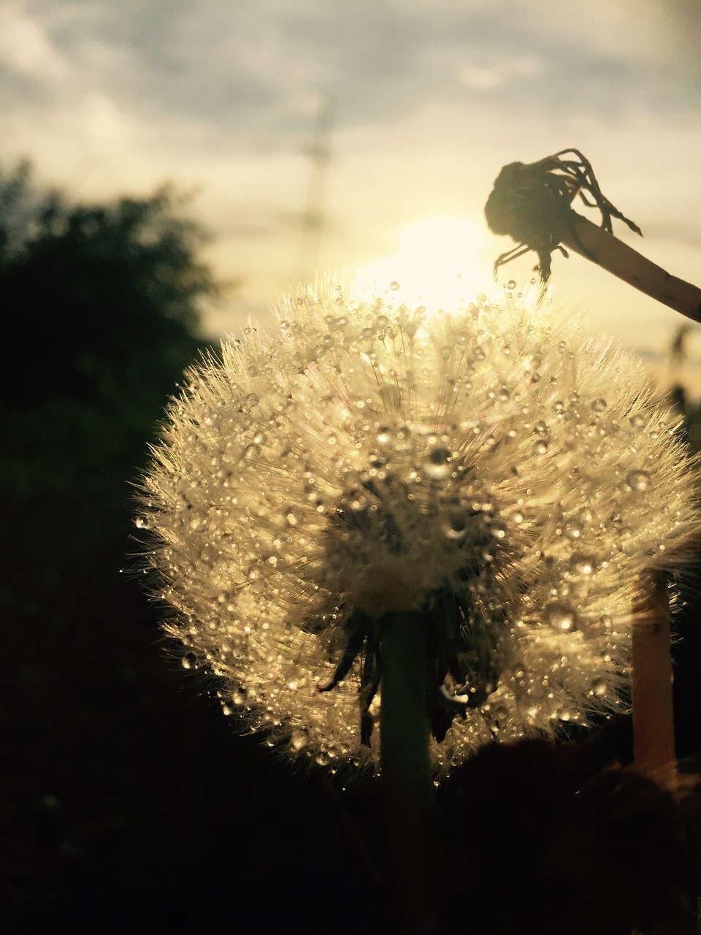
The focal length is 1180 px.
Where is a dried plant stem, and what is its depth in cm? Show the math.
Position in the image: (653, 676)
Endpoints: (653, 571), (653, 768)
Size in the image = 768 - 571 = 197 px
Actual size ≈ 1.7 cm
Depth = focal length * actual size / size in the image = 1180 * 1.7 / 197 = 10.2 cm
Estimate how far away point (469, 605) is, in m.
0.100
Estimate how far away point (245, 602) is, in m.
0.111
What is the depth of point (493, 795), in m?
0.091
